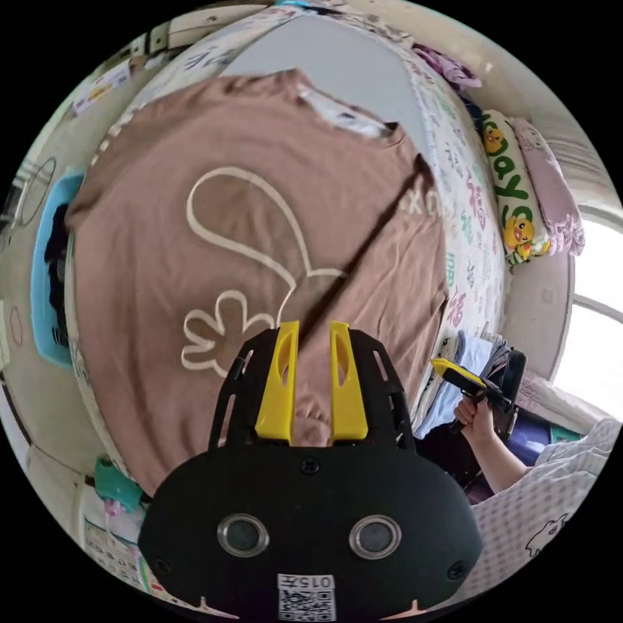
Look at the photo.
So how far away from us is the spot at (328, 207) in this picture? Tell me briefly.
Estimated at 22.2 cm.
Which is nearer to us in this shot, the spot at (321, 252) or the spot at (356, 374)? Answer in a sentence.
The spot at (356, 374) is closer.
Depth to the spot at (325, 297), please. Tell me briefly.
Around 23.7 cm.
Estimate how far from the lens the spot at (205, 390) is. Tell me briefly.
Roughly 18.3 cm from the viewpoint.
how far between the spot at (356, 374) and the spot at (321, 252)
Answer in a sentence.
That's roughly 17.8 cm.
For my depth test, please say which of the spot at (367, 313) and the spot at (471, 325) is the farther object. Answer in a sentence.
It would be the spot at (471, 325).
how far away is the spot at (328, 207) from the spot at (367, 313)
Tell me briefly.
Just about 15.8 cm.
